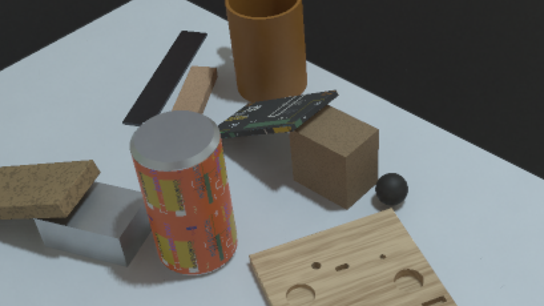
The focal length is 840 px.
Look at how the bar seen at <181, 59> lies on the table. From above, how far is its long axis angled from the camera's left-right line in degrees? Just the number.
73
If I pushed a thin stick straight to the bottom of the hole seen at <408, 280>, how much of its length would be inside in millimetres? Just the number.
9
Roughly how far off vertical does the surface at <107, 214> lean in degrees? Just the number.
90
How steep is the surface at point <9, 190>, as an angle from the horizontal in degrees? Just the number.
19
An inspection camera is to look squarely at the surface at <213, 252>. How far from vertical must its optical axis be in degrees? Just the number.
90
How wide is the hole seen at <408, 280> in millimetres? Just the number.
23
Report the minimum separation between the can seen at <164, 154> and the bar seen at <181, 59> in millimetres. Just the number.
136
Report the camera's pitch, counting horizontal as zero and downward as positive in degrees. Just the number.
41
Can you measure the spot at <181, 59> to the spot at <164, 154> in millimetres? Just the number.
312
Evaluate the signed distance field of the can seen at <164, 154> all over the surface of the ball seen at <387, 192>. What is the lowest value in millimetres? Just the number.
122
